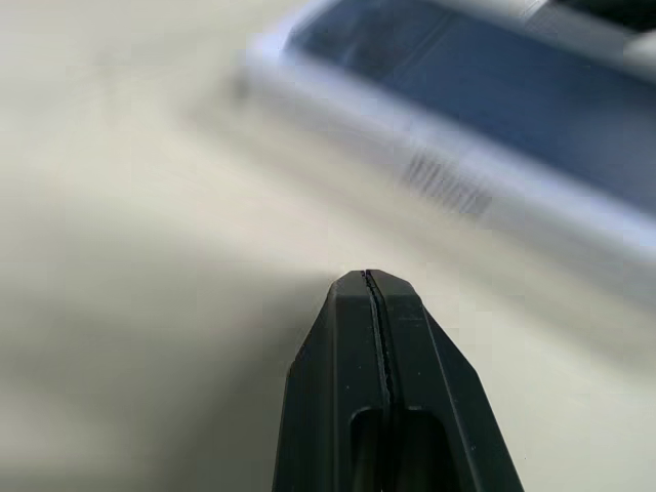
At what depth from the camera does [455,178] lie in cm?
10.3

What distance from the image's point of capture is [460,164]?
0.330 ft

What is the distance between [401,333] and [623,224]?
69 millimetres

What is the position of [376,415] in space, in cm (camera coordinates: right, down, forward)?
(0.7, 2.4, 5.7)

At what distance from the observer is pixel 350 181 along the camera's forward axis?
114 mm

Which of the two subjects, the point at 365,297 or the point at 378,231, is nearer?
the point at 365,297

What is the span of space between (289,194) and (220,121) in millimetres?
33

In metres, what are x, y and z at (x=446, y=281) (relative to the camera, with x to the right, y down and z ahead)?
(0.030, 0.009, 0.103)

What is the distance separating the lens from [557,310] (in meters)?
0.101

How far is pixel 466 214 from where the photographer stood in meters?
0.108

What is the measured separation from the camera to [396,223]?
10.9 centimetres

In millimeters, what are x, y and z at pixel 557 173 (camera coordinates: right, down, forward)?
(57, -19, 100)

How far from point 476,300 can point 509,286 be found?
0.40 inches

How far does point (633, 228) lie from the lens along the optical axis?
9.6 cm

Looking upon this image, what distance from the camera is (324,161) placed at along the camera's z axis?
0.116 metres

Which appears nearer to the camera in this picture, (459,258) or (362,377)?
(362,377)

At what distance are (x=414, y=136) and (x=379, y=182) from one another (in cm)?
1.6

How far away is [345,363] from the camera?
62 mm

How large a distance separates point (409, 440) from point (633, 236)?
7.7 centimetres

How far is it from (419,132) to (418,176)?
0.46 inches
